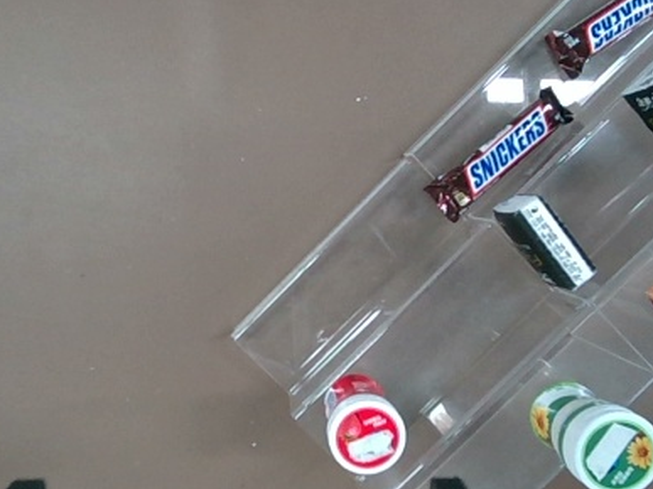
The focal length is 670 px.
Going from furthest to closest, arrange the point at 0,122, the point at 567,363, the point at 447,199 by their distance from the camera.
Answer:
the point at 0,122, the point at 447,199, the point at 567,363

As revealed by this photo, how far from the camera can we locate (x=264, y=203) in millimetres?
616

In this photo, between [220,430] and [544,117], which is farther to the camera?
[220,430]

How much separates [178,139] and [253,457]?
30.7 centimetres

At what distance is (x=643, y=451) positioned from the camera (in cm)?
39.1

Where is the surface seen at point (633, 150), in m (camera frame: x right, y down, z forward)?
(0.274, -0.084, 0.623)

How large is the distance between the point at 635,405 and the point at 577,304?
0.192 meters

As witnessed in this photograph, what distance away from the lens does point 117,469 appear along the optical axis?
0.621 m

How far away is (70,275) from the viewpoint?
0.606 metres

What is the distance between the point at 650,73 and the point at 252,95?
1.072ft

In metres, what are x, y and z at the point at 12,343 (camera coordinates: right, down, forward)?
(-0.292, 0.092, 0.606)

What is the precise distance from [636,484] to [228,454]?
360 millimetres

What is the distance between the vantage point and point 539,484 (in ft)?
1.759

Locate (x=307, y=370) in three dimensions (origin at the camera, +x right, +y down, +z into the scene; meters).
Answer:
(-0.018, 0.118, 0.625)

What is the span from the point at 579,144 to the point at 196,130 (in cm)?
34.4

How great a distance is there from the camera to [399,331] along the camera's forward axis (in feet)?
2.043

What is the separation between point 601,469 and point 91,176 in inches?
18.38

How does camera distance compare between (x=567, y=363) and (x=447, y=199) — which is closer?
(x=567, y=363)

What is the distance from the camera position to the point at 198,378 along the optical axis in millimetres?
621

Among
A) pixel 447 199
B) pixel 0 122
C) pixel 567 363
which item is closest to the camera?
pixel 567 363

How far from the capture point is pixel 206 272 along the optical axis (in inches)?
24.23

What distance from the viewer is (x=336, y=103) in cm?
61.7

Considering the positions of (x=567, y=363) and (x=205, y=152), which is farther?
(x=205, y=152)
